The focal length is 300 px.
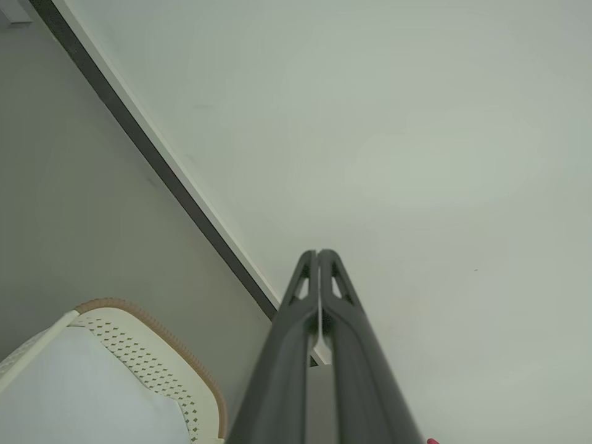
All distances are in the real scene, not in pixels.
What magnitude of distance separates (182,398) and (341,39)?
66.7 centimetres

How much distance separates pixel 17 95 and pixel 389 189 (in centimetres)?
70.2

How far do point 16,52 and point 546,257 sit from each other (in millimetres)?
1156

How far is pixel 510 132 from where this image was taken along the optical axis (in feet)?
1.82

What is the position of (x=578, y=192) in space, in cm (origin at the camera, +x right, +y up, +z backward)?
(58.7, 6.2, -58.1)

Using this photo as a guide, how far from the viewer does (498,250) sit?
682 mm

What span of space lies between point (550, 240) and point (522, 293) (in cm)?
16.4

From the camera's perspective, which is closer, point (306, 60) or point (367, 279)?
point (306, 60)

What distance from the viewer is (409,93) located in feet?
1.82

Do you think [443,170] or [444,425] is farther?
[444,425]

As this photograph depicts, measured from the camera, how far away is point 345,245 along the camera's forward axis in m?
0.75

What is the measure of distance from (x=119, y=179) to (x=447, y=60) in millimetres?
673

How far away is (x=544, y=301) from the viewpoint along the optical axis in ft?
2.39

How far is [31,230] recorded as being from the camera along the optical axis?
0.47 meters

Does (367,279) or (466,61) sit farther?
(367,279)

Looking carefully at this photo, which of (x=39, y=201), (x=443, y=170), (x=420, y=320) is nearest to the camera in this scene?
(x=39, y=201)

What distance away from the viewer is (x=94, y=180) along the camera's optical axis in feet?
1.94

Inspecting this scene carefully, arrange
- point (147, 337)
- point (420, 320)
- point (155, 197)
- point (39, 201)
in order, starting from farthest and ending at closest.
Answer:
point (420, 320)
point (155, 197)
point (39, 201)
point (147, 337)

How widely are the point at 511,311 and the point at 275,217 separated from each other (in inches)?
26.76

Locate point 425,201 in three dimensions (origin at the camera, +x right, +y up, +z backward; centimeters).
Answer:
(28.8, 4.5, -65.5)

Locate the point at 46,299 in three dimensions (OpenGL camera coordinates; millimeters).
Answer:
(-374, -116, -452)

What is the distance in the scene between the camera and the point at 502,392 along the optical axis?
928mm

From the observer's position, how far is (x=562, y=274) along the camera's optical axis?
679 mm
